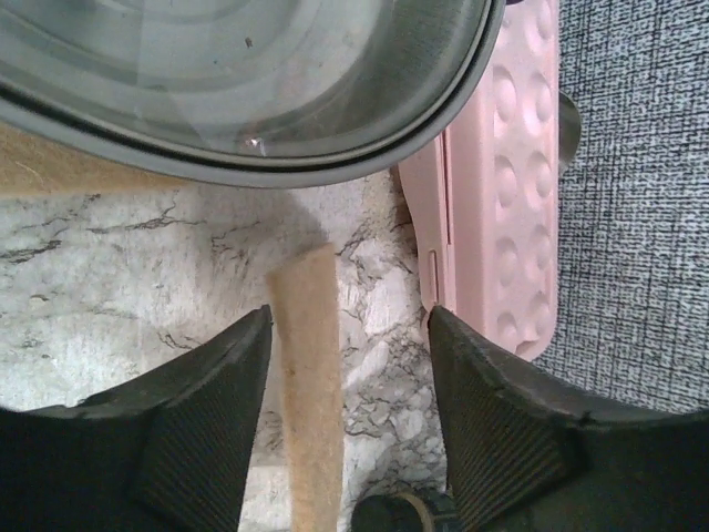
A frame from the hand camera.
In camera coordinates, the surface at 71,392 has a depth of 6.6 in.
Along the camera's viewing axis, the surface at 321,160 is 5.1 in out.
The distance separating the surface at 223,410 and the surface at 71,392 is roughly 4.6 in.
